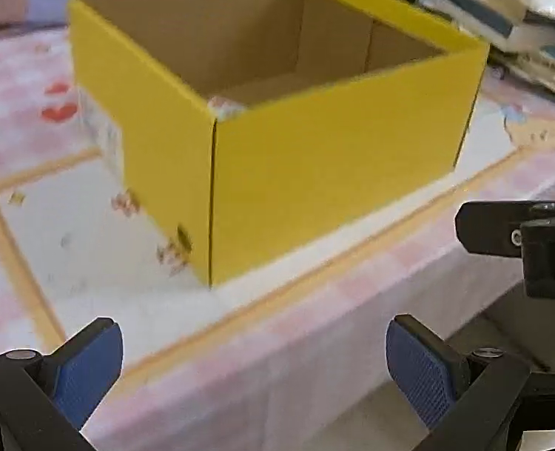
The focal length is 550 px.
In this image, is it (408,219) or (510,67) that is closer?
(408,219)

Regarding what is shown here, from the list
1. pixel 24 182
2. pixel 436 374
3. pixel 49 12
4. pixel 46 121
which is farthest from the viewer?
pixel 49 12

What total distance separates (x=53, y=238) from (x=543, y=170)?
41.5cm

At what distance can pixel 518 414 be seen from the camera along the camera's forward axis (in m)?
0.085

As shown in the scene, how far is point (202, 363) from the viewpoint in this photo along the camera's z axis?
0.941ft

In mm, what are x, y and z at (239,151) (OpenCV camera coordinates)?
(-19, -36, 268)

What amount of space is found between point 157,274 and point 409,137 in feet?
0.615

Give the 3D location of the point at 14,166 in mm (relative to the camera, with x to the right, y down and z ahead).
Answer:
(-205, -44, 397)

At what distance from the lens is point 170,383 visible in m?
0.275

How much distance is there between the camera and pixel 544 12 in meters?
0.506

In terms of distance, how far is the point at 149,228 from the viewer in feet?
1.185

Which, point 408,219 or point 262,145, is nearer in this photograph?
point 262,145

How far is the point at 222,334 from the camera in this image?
0.303m

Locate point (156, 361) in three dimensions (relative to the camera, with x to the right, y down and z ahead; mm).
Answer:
(-64, 73, 284)

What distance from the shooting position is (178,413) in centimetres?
27.4

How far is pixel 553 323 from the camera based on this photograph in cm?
107.6

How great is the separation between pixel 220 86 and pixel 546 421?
1.522 ft

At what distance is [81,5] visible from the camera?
14.14 inches

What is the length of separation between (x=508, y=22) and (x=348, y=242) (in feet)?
1.267

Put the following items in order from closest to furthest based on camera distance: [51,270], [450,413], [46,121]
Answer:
[450,413] → [51,270] → [46,121]

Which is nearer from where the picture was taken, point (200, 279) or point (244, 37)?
point (200, 279)

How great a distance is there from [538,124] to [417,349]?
1.643 feet

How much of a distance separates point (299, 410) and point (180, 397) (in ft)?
0.354
